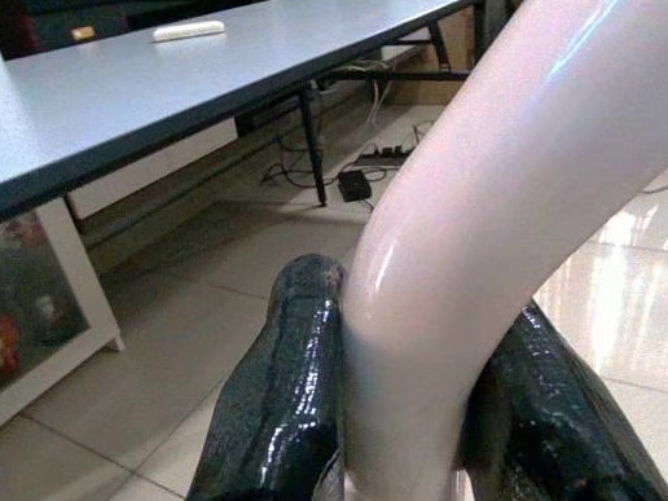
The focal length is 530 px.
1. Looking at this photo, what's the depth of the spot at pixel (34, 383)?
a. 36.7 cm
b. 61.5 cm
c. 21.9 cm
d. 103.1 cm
d. 103.1 cm
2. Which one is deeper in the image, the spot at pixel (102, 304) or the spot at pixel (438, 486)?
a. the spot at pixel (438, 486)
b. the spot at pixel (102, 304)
b. the spot at pixel (102, 304)
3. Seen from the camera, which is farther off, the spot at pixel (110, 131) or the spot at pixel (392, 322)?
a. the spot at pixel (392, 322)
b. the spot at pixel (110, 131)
b. the spot at pixel (110, 131)
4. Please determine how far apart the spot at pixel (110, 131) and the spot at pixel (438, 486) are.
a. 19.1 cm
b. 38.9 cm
b. 38.9 cm
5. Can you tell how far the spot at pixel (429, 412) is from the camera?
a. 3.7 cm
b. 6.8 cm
b. 6.8 cm
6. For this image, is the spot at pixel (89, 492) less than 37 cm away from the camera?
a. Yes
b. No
b. No
